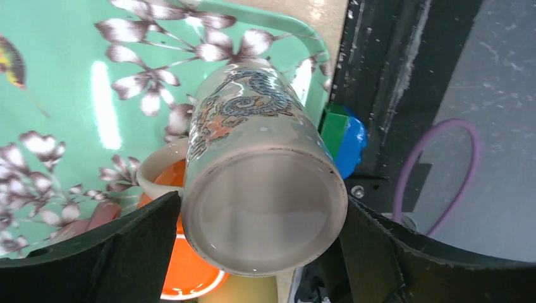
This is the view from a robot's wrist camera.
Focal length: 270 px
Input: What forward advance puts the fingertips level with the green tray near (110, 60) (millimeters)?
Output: 110
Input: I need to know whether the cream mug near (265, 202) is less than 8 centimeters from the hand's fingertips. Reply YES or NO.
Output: YES
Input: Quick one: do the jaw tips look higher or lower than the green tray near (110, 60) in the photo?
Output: lower
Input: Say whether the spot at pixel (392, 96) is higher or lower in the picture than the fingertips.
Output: higher
